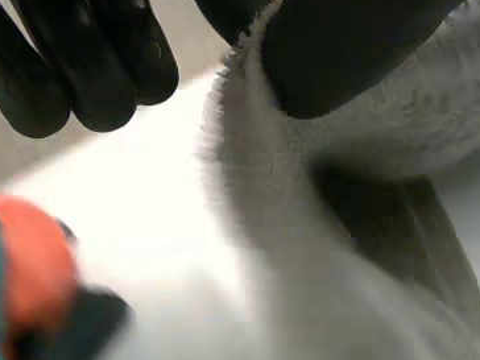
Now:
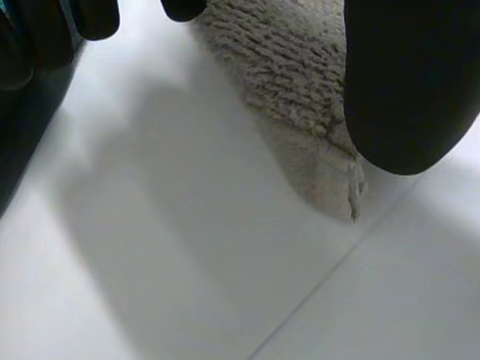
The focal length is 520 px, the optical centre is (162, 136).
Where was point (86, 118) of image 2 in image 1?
out of view
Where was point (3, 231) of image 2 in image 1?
out of view
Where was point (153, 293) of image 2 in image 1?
out of view
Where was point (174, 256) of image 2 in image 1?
out of view
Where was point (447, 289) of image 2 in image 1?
out of view
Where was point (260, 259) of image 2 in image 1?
out of view
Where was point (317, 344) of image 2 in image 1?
out of view
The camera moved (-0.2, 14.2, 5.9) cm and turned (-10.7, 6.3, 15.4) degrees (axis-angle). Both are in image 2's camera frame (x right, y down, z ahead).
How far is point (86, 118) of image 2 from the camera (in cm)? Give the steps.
In image 1: out of view, so can't triangulate
Depth ≈ 21.0 cm
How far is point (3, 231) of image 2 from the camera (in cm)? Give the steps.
In image 1: out of view, so can't triangulate
Depth ≈ 19.9 cm
